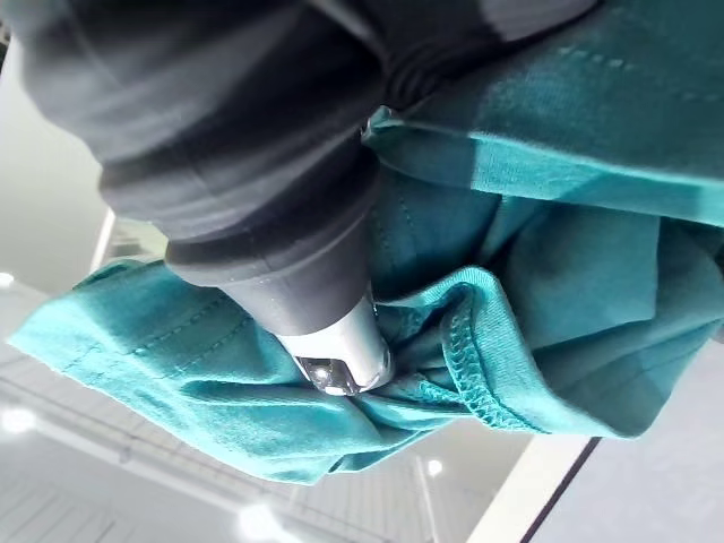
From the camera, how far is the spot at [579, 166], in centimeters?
The depth is 7.3 centimeters.
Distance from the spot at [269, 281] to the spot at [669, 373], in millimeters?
roughly 120 millimeters
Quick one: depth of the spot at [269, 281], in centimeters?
Roughly 6.1 centimeters from the viewpoint.
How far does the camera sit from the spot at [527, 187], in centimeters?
Estimated at 7.4 centimeters.
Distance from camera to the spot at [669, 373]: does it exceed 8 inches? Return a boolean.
False
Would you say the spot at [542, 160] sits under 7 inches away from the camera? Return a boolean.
True
